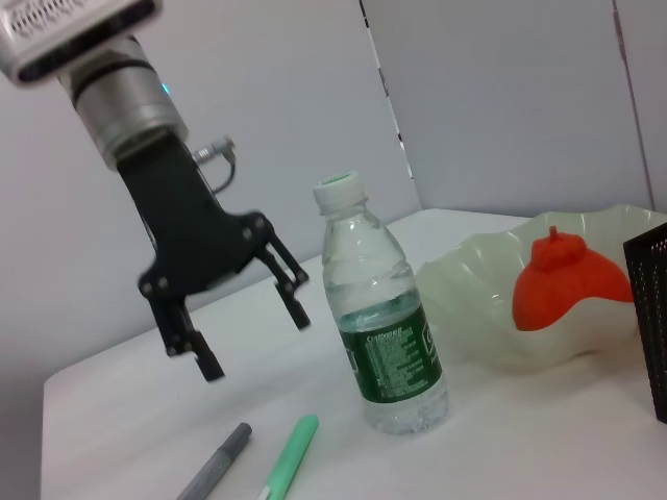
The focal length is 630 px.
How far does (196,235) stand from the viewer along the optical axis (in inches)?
14.38

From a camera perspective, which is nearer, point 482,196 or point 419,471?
point 419,471

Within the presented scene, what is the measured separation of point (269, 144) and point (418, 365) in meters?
0.549

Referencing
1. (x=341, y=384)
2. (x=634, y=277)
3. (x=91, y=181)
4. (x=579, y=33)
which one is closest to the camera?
(x=634, y=277)

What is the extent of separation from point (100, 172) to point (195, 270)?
500 millimetres

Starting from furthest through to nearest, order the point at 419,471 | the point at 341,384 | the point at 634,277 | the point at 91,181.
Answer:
the point at 91,181
the point at 341,384
the point at 419,471
the point at 634,277

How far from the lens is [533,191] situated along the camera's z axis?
0.780 meters

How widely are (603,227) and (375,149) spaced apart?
468 mm

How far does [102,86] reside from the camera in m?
0.359

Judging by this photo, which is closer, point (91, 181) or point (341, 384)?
point (341, 384)

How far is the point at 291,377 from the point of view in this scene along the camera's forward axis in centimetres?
56.8

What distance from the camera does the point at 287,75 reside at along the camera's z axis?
2.886 feet

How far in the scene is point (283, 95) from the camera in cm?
88.3

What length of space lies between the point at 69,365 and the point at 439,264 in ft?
1.705

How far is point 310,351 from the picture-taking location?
0.609 metres

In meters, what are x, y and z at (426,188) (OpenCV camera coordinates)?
(0.133, -0.098, 0.972)

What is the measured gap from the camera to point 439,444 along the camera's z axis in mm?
405

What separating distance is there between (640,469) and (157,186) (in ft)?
0.996

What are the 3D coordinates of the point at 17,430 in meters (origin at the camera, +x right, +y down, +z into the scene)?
(-0.407, 0.226, 0.802)

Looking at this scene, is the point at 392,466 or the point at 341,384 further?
the point at 341,384

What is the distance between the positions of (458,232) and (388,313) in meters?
0.450

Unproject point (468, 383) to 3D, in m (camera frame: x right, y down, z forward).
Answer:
(0.094, 0.097, 0.463)

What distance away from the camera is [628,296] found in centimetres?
44.7
